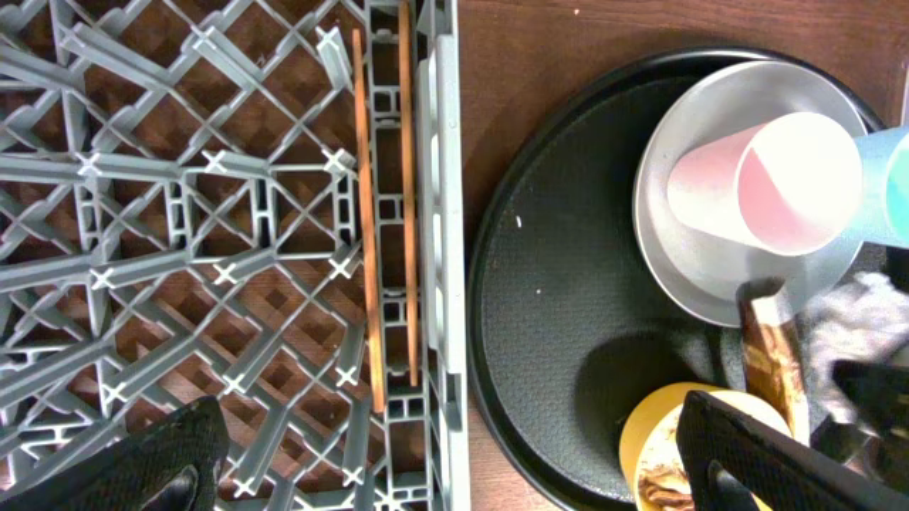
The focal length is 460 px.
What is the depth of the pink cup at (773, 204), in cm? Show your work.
Actual size ≈ 7.6 cm
Edges: (746, 129), (792, 256)
Size in pixels = sqrt((792 - 746)^2 + (256 - 129)^2) = 135 px
Distance = focal length * actual size / size in pixels = 460 * 7.6 / 135 = 25.9 cm
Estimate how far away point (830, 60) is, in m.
0.346
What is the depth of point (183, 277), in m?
0.298
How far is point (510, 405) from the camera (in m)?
0.338
